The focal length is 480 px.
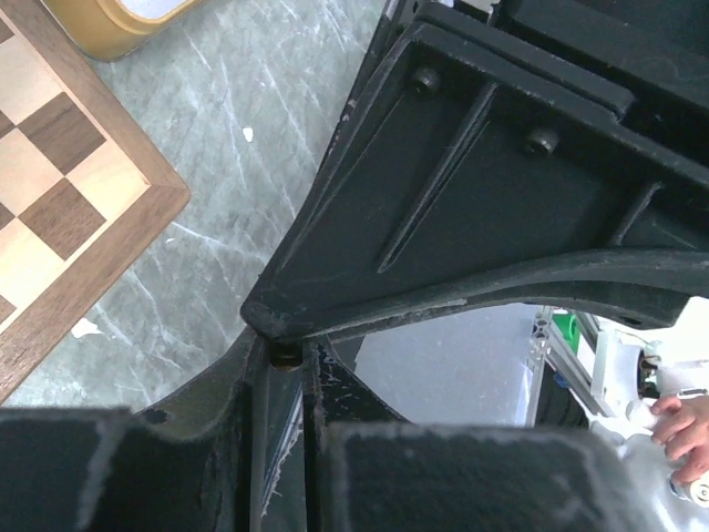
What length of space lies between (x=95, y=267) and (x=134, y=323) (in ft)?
0.17

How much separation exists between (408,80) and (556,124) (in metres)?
0.04

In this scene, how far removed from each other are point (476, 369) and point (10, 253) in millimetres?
535

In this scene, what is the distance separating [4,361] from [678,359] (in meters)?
1.13

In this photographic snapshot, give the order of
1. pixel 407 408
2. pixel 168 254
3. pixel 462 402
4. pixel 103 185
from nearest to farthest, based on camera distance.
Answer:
pixel 103 185 < pixel 168 254 < pixel 407 408 < pixel 462 402

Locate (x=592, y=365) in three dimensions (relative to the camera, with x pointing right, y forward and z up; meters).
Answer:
(0.467, 0.990, -0.197)

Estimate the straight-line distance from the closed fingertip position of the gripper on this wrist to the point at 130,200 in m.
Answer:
0.15

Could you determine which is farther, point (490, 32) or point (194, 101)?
point (194, 101)

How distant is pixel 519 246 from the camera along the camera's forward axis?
0.370 feet

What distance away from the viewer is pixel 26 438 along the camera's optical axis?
1.23 inches

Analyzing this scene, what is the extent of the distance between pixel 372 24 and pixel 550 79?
1.353 ft

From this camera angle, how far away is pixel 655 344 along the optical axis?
1.01m

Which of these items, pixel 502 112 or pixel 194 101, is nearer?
pixel 502 112

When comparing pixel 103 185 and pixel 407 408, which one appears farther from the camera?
pixel 407 408

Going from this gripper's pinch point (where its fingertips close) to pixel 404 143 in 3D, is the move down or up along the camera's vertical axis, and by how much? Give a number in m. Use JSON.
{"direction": "up", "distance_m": 0.048}

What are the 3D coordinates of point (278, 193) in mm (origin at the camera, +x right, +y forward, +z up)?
(-60, 369, 56)

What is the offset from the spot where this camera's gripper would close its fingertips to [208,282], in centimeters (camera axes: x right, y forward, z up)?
(-7.9, 17.1, 0.7)

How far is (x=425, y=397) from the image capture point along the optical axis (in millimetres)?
520

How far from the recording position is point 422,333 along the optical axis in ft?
1.70

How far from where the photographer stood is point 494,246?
0.372 ft

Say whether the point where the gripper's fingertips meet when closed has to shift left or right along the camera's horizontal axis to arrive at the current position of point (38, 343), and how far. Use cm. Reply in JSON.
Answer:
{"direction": "left", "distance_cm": 13.1}

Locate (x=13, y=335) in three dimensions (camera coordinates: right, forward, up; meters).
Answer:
(-0.158, 0.206, -0.032)

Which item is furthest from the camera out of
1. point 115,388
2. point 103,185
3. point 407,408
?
point 407,408

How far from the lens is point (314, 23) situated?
40.4 centimetres

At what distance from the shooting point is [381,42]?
47.2 centimetres

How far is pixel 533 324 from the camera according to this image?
2.525ft

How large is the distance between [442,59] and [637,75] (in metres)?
0.04
